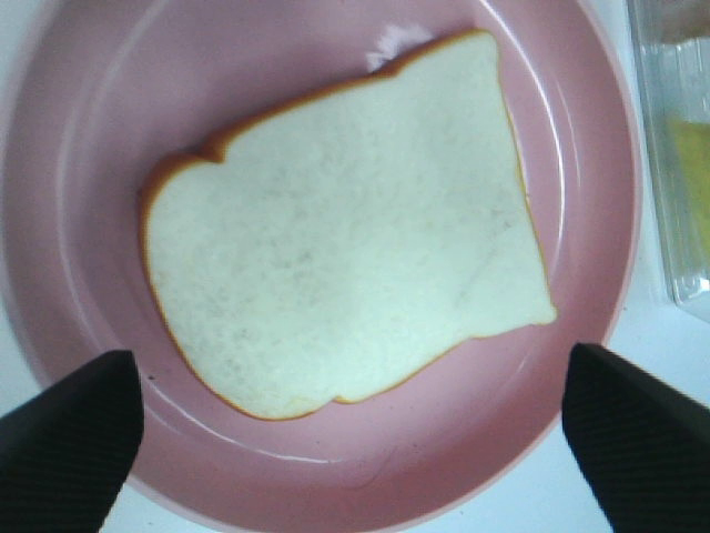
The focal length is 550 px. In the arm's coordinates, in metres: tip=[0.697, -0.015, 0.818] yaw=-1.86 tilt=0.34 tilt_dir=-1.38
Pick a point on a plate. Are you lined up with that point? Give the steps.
Plate: pixel (131, 80)
Going straight down, the gripper lands at: (296, 306)
Offset right in the image ≈ -0.045 m
Offset up in the image ≈ 0.068 m
Image right, in the arm's axes = (cos(yaw), sin(yaw)) = (cos(-1.86), sin(-1.86)) = (-0.285, -0.958)
Image up, in the arm's axes = (-sin(yaw), cos(yaw)) = (0.958, -0.285)
Move = offset right · image right + offset up · image up = -0.045 · (-0.285, -0.958) + 0.068 · (0.958, -0.285) = (0.078, 0.024) m
New position = tip + move = (0.697, -0.015) + (0.078, 0.024) = (0.775, 0.009) m
Distance to move = √(0.078² + 0.024²) = 0.082 m
Lined up (within 0.02 m)? 0.082 ≥ 0.02, so no
